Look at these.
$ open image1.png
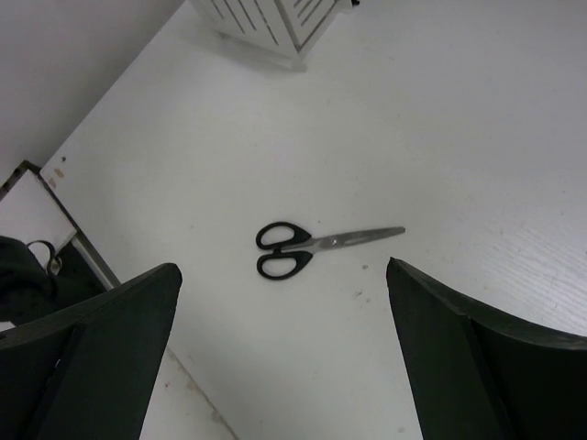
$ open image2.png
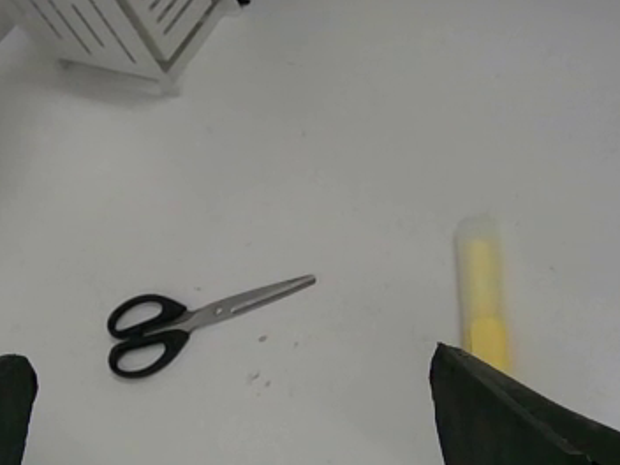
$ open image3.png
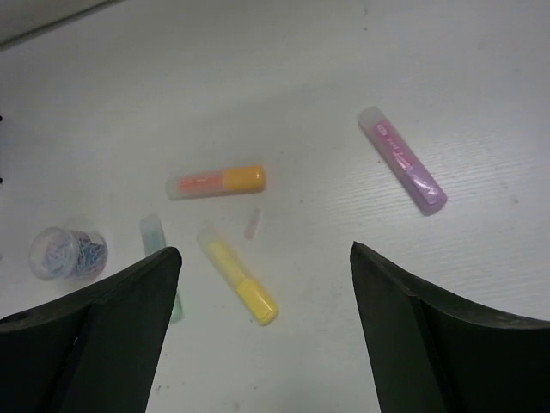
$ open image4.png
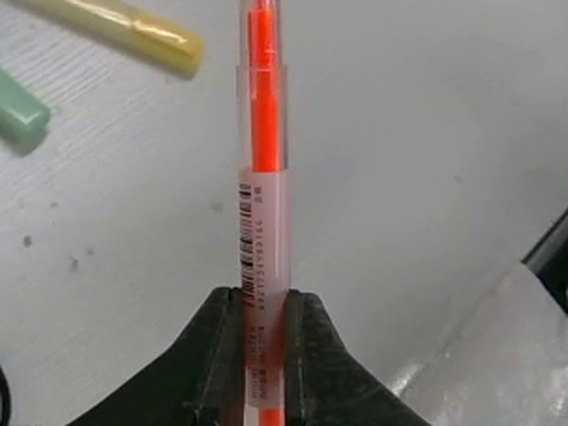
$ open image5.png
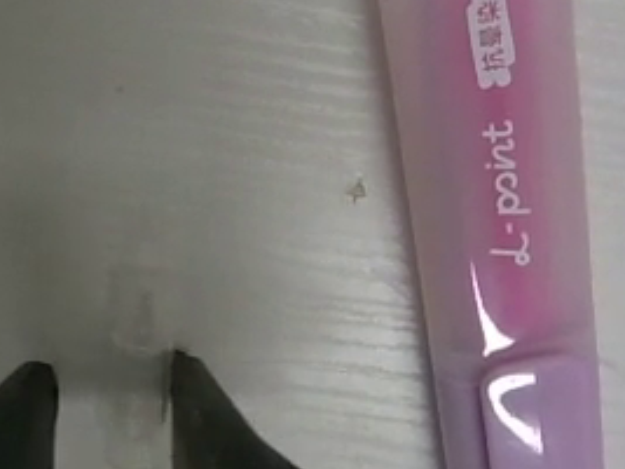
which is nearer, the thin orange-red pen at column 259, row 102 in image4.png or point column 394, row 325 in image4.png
thin orange-red pen at column 259, row 102 in image4.png
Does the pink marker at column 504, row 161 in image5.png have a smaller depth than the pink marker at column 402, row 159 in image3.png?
Yes.
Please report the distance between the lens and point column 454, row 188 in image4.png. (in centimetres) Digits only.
50.8
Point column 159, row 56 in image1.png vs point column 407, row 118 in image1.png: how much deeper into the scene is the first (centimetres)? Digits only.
19.3
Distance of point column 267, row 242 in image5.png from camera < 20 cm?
Yes.
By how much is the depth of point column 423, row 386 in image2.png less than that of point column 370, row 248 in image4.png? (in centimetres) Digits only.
6.4
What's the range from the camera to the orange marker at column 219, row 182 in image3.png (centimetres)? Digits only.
36.5
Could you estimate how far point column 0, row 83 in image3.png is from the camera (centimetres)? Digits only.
51.9
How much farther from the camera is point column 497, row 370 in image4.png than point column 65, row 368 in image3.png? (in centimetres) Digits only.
40.7
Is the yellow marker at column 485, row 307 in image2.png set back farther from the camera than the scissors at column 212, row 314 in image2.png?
No.
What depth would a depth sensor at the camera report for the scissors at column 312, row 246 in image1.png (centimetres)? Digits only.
38.0
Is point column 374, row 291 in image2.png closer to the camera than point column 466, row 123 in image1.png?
No.
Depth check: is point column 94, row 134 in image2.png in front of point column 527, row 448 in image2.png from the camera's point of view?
No.
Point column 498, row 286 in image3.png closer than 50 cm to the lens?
Yes.
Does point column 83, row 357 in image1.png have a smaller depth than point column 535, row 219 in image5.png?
Yes.
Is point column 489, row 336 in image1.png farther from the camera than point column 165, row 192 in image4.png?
No.
